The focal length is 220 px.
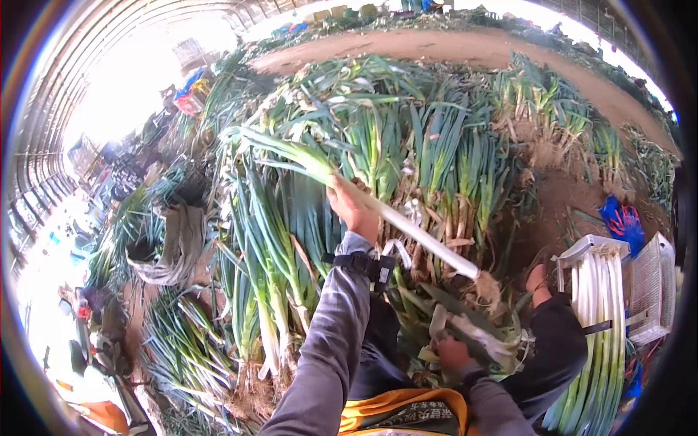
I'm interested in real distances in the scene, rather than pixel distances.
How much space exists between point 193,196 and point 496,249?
1938mm

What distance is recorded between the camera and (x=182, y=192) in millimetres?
1294

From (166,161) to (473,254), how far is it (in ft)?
11.12

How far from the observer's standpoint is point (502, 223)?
81.2 cm

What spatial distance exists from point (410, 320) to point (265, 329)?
51.6cm

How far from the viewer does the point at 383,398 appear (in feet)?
1.12

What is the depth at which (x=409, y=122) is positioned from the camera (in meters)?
1.13

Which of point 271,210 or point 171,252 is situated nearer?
point 271,210

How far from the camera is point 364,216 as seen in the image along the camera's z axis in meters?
0.42

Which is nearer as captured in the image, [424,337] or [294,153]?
[294,153]

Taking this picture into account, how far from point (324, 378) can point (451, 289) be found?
0.62 meters

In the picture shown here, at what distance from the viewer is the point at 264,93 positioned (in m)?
1.76

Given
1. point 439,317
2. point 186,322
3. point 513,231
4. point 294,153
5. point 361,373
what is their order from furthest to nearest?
point 186,322 > point 513,231 > point 439,317 > point 294,153 > point 361,373

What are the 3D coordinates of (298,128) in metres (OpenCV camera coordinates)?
(-0.260, -0.467, 1.092)

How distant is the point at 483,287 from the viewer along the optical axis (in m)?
0.37

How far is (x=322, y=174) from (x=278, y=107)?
0.93m

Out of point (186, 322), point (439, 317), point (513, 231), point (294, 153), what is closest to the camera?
point (294, 153)

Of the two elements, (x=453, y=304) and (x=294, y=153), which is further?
(x=453, y=304)

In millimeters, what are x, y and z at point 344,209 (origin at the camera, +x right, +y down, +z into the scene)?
(-8, -14, 428)

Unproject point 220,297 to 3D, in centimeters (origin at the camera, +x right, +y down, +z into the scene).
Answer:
(-68.3, 43.0, 100.3)

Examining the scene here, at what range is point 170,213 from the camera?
1055mm

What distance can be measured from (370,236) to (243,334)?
0.68m

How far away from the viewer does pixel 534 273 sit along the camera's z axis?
0.61 m
